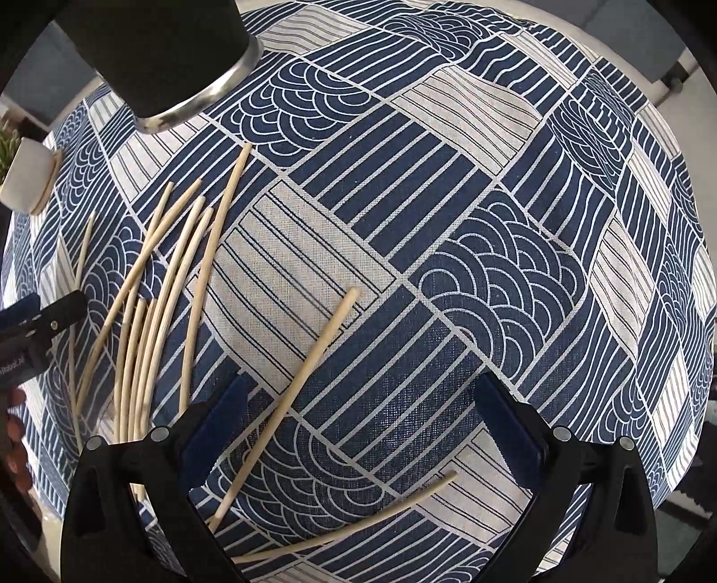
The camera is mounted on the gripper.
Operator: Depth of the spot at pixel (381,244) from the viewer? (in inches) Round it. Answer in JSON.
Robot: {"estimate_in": 5}
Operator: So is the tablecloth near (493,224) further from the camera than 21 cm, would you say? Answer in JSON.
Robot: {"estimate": false}
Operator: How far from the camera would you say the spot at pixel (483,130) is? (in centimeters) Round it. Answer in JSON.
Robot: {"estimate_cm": 12}
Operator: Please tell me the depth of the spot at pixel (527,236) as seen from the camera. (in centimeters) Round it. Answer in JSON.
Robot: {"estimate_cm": 12}
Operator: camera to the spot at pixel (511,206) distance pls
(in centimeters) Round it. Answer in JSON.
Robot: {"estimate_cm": 12}
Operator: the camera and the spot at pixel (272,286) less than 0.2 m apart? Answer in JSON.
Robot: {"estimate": true}
